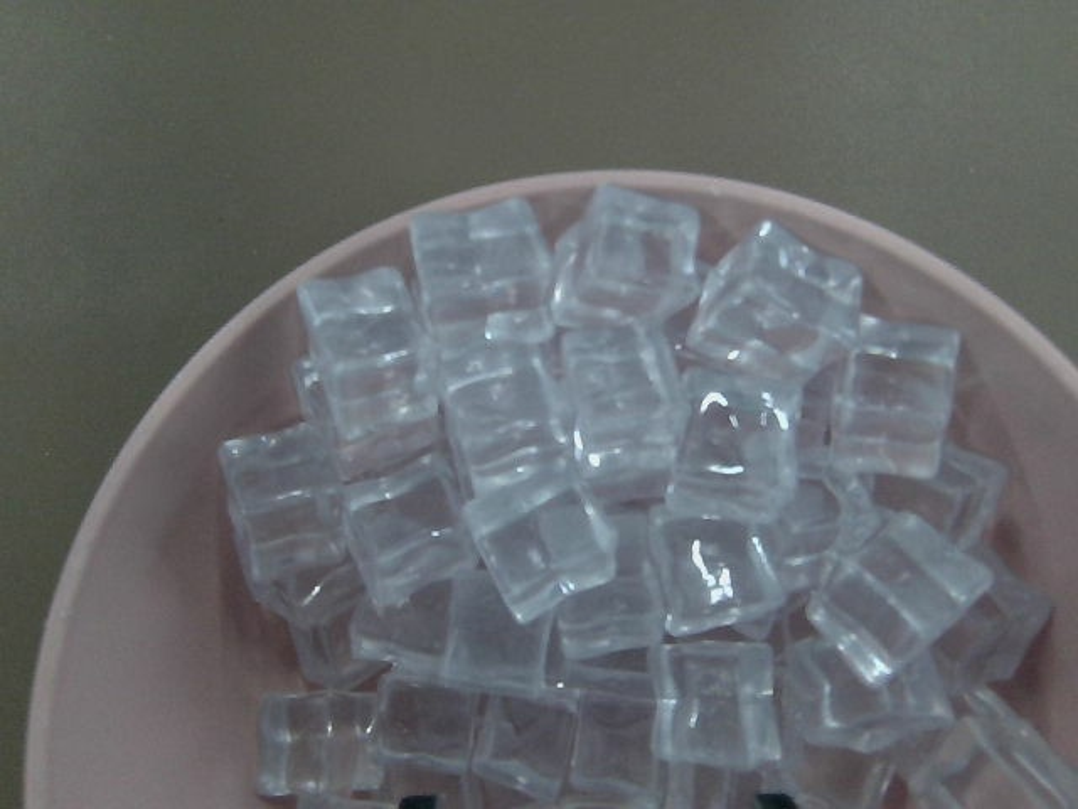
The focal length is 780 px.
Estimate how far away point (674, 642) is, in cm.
16.6
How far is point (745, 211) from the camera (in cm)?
14.6
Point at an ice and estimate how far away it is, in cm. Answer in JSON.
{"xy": [627, 260], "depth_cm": 14.8}
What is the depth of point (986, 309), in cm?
13.6
